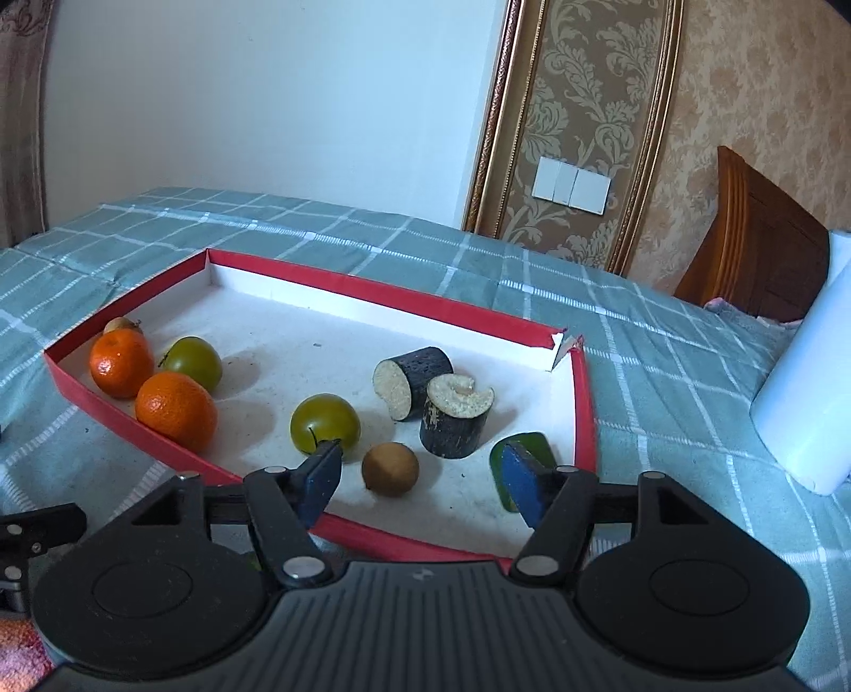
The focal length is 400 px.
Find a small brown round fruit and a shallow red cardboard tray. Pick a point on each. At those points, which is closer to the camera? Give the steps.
Small brown round fruit: pixel (391, 467), depth ≈ 17.2 cm
Shallow red cardboard tray: pixel (379, 544), depth ≈ 13.7 cm
Compare the depths: 13.7 < 17.2
Closer: shallow red cardboard tray
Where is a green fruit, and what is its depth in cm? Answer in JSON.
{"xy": [323, 417], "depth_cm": 17.9}
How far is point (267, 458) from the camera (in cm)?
18.6
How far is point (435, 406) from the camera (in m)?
0.194
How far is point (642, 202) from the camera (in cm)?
76.3
